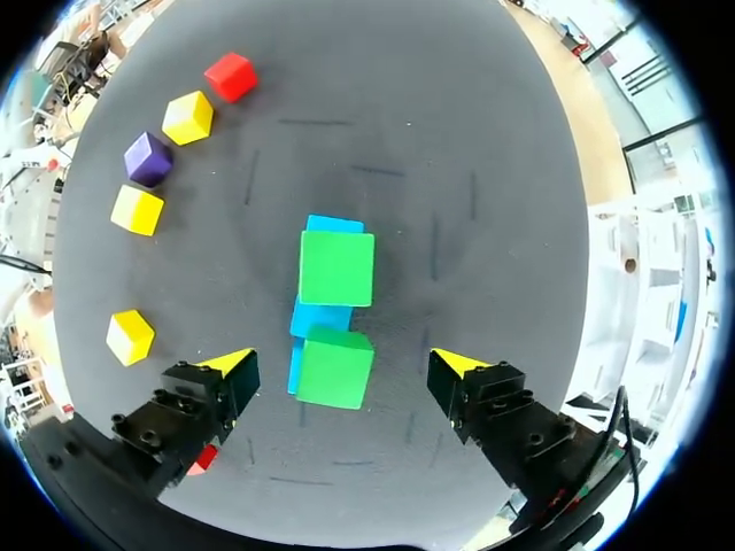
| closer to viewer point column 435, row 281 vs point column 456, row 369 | point column 456, row 369 |
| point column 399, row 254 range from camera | 15.8 cm |
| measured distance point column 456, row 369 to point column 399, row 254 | 9.4 cm |
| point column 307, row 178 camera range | 15.4 cm |
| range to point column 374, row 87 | 15.7 cm |
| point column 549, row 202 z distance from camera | 16.8 cm |
